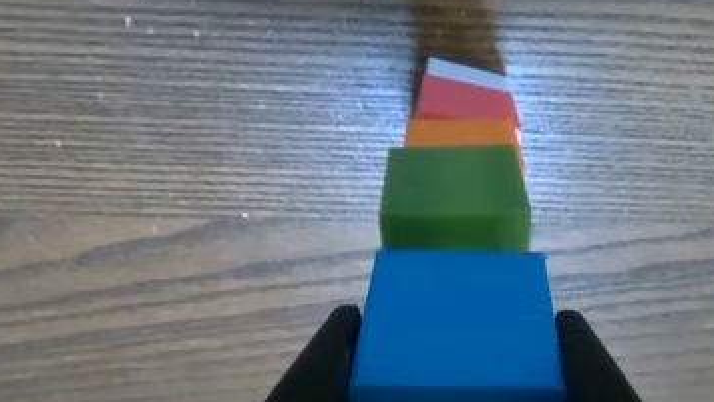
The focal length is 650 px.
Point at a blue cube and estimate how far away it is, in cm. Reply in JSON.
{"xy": [458, 389], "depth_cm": 8.1}
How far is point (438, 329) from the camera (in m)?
0.089
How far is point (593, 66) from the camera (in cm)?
20.8
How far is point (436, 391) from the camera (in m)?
0.081
